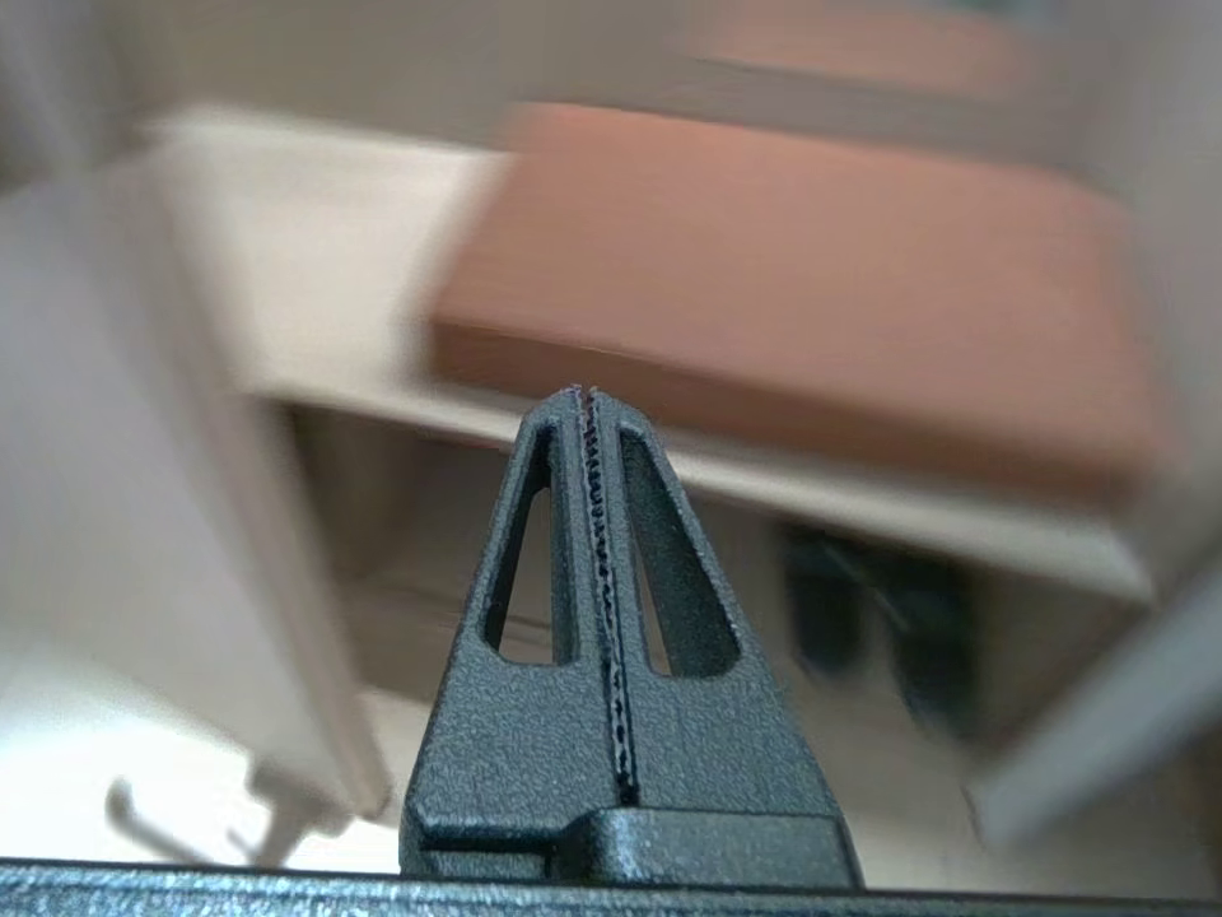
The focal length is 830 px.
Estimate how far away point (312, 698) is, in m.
0.733
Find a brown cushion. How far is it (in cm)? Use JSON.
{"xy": [847, 301], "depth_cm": 80.0}
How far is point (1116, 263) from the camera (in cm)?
83.8
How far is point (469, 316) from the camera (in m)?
0.795
